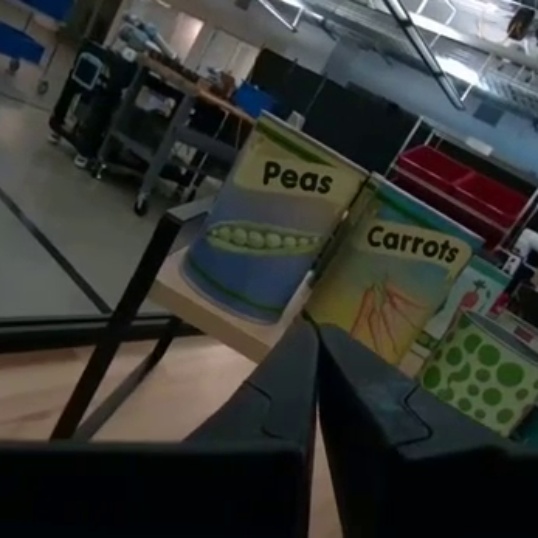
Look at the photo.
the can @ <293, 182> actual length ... 9.8 centimeters.
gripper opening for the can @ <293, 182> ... 6.1 centimeters.
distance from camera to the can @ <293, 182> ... 25.8 centimeters.
